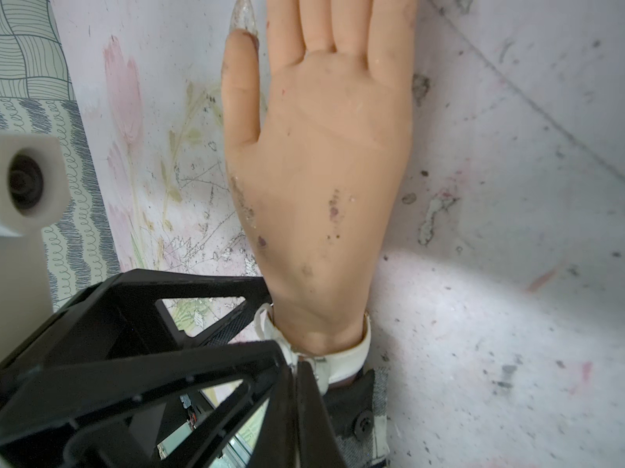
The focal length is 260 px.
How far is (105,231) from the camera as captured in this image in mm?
529

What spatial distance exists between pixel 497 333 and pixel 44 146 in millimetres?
182

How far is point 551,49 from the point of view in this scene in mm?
81

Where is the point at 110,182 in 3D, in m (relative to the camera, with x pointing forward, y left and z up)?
(0.420, 0.347, 0.082)

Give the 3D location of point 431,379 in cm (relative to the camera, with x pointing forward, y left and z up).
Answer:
(13.5, -5.7, -6.6)

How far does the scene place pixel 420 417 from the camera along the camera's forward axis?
144 mm

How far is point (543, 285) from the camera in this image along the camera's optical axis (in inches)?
3.84

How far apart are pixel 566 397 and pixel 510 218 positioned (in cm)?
6.3

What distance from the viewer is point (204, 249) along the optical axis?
0.832 feet

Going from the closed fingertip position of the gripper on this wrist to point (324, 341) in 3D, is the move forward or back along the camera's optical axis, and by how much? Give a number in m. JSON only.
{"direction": "forward", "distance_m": 0.020}

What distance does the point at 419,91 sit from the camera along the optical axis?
0.103 metres

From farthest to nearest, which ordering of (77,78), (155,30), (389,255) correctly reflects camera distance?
(77,78)
(155,30)
(389,255)

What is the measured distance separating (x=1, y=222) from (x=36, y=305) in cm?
5.0

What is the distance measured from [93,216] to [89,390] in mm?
588

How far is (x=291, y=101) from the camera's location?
0.332ft

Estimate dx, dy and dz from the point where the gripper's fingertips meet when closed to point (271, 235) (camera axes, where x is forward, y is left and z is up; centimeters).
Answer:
(1.5, 1.0, 4.9)

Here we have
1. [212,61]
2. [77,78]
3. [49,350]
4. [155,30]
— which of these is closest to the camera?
[49,350]

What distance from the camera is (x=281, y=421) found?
0.068m

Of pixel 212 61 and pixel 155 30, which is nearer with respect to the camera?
pixel 212 61

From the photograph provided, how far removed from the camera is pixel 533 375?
0.351 ft

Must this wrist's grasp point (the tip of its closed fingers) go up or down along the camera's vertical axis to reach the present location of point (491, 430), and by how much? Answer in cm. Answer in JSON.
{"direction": "down", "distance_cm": 3.1}

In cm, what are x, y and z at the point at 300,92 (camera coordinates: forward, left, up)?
(9.9, 0.5, 5.0)

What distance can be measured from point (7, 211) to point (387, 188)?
0.122m

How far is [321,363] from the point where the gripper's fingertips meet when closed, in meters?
0.019

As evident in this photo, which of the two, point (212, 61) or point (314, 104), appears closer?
point (314, 104)

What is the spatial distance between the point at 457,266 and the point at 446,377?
2.08 inches

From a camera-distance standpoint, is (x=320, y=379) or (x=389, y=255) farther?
(x=389, y=255)
